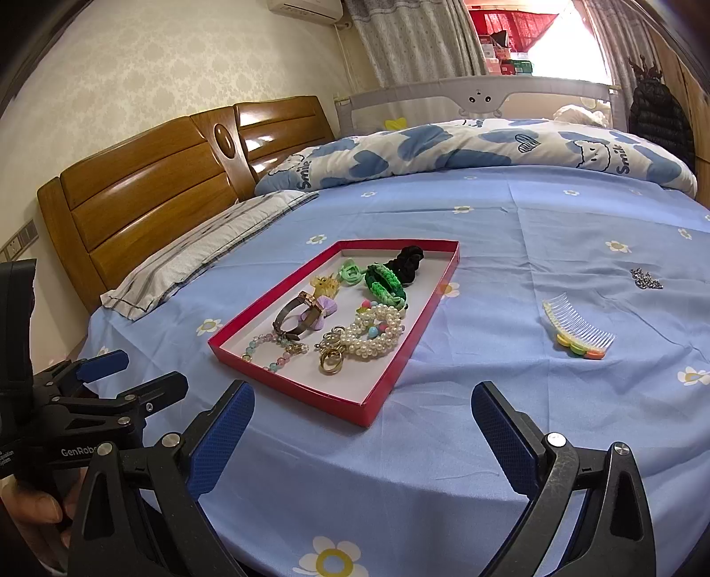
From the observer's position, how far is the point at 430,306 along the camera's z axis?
26.6 centimetres

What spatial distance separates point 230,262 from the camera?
0.61 meters

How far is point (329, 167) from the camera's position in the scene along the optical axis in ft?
3.20

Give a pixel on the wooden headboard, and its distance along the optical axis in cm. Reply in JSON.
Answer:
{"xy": [146, 191], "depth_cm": 73.6}

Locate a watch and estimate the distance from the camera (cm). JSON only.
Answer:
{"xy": [294, 313], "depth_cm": 34.7}

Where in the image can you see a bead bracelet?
(270, 351)

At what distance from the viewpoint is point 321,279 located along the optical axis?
13.87 inches

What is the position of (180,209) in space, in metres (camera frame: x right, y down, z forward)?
(-0.725, -0.385, 0.876)

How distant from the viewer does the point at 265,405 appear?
220mm

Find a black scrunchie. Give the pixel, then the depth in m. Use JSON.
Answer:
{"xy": [406, 260], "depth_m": 0.372}

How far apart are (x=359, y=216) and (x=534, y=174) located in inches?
23.18

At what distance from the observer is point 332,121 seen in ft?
5.46

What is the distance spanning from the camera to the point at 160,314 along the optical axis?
459 mm

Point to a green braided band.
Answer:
(382, 280)

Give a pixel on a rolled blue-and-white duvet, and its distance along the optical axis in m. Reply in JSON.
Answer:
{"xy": [488, 151], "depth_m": 0.754}

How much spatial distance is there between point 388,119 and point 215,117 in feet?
3.58

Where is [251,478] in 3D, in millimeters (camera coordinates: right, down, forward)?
(-82, 130, 162)

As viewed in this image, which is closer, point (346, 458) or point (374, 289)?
point (346, 458)

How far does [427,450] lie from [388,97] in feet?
6.21

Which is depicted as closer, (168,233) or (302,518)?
(302,518)

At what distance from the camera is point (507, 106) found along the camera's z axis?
1.18 metres

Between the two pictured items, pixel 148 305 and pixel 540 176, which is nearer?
pixel 148 305

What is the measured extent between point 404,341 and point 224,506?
20.0cm
